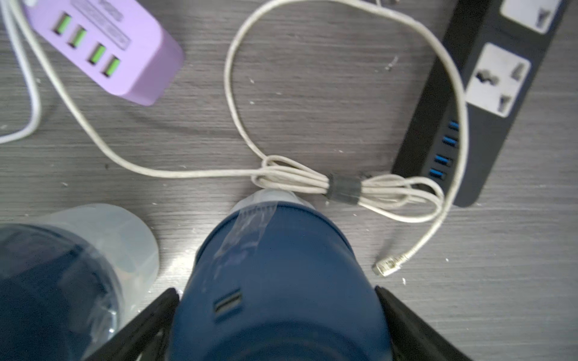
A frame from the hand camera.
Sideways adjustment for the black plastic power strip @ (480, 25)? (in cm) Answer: Right 12.4 centimetres
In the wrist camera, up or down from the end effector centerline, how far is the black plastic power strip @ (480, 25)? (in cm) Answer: Up 11.3 centimetres
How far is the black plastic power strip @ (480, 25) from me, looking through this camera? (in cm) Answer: 12.5 centimetres
